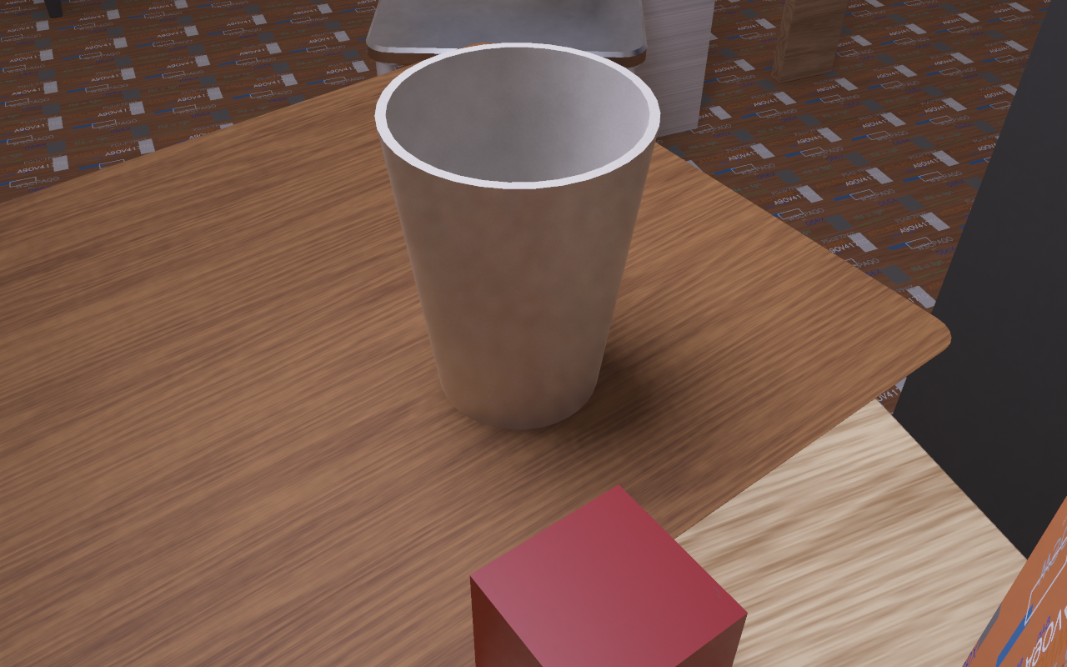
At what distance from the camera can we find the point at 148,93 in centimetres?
229.8

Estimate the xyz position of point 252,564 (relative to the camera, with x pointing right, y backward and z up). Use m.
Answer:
(-0.084, -0.290, -0.069)

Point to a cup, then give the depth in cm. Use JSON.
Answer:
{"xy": [518, 243], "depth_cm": 26.4}

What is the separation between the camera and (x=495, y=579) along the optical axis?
0.233 metres

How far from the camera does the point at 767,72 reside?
7.878ft

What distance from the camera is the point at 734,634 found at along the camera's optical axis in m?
0.230

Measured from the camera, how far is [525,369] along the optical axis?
0.305 metres

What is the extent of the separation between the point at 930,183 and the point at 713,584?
79.51 inches

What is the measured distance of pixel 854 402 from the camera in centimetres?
34.1

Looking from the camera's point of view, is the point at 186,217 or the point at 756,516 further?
the point at 186,217

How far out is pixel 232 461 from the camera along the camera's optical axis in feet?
1.047

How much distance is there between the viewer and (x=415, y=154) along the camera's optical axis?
0.304 metres

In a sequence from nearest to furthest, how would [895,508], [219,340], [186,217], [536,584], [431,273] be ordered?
[536,584]
[431,273]
[895,508]
[219,340]
[186,217]

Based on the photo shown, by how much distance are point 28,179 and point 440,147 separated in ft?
6.616

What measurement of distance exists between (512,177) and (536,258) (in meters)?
0.073

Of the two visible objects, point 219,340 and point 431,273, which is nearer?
point 431,273

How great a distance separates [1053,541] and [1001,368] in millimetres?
636

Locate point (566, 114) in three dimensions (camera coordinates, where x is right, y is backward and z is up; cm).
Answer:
(1.1, -31.6, 7.1)
